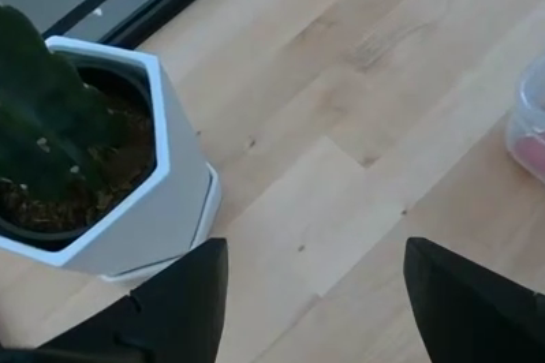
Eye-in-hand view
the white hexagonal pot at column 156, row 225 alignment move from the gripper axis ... left: 8.6 cm and down: 6.1 cm
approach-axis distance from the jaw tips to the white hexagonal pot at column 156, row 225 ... 14.9 cm
